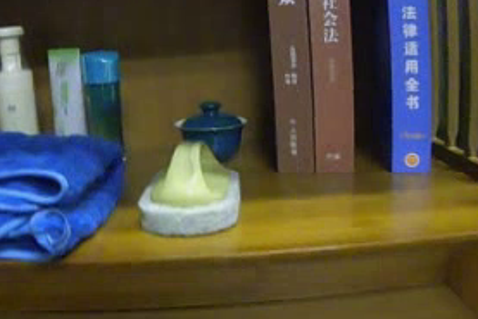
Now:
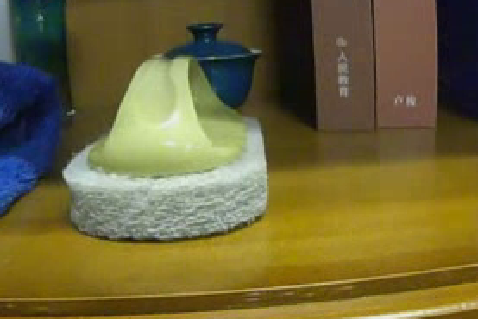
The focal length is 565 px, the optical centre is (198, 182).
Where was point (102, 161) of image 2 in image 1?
[157, 198]
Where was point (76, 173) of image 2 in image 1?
[145, 204]
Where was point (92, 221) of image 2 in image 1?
[153, 227]
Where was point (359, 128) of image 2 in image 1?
[304, 173]
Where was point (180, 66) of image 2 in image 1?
[196, 147]
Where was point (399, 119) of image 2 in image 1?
[330, 168]
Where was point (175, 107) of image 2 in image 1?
[193, 173]
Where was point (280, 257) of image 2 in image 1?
[248, 242]
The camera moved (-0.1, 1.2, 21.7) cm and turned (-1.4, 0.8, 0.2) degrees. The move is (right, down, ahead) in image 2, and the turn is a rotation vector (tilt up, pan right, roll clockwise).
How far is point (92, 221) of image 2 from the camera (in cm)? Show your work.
Same point in image 1: (153, 227)
Lens distortion: too large to triangulate
Depth ~ 18.6 cm
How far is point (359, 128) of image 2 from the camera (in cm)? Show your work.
Same point in image 1: (304, 173)
Lens distortion: too large to triangulate
Depth ~ 32.0 cm
